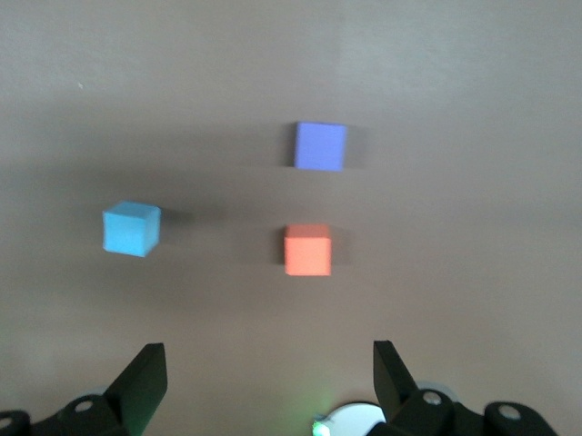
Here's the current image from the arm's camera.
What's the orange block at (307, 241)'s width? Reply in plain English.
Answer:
The orange block at (307, 241) is approximately 7 cm in width.
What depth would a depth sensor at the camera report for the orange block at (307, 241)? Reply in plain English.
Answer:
The orange block at (307, 241) appears at a camera distance of 51 cm.
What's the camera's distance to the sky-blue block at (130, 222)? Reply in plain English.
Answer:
The sky-blue block at (130, 222) has a depth from the camera of 51 cm.
